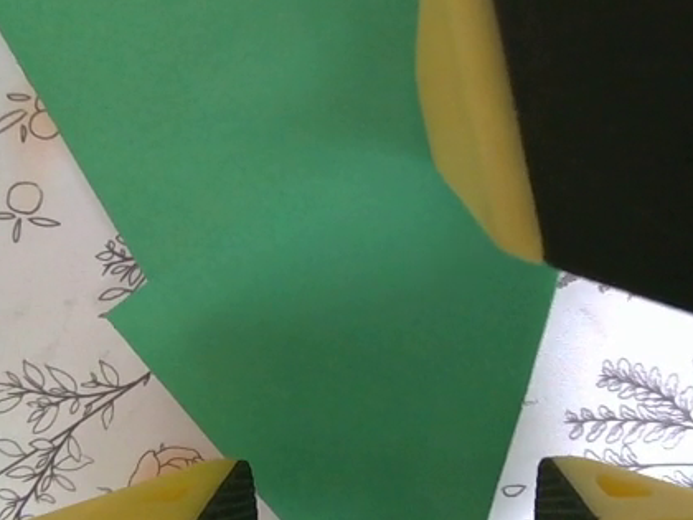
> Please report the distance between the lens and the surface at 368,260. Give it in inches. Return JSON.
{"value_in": 4}
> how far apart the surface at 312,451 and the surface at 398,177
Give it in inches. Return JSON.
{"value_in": 2}
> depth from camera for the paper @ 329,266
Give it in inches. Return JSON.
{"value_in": 4}
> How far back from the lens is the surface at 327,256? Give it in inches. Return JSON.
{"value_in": 4}
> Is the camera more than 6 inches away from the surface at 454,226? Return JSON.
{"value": false}
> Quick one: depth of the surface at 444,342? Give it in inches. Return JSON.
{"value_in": 5}
